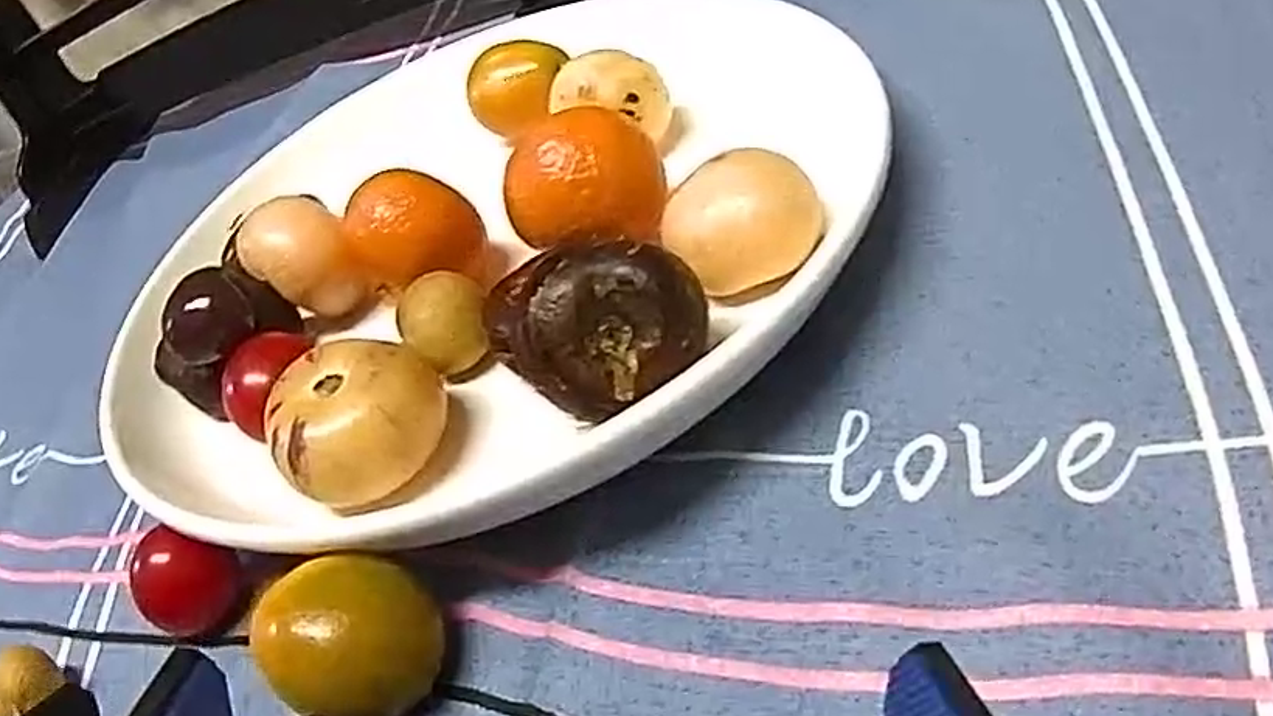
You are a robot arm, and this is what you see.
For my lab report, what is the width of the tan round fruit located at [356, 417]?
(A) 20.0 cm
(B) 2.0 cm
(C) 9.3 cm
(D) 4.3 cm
D

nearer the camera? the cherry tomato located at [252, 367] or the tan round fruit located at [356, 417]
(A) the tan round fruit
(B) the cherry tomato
A

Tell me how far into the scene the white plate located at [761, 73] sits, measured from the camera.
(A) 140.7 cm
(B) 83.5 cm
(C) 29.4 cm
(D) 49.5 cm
C

